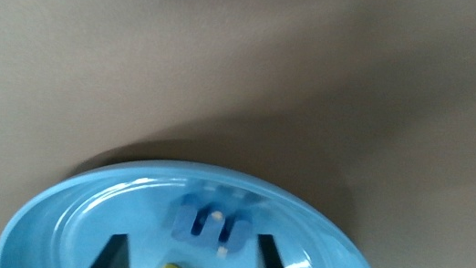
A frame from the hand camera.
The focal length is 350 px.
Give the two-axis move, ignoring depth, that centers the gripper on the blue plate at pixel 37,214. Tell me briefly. Approximately 7.2 centimetres left and 1.7 centimetres up.
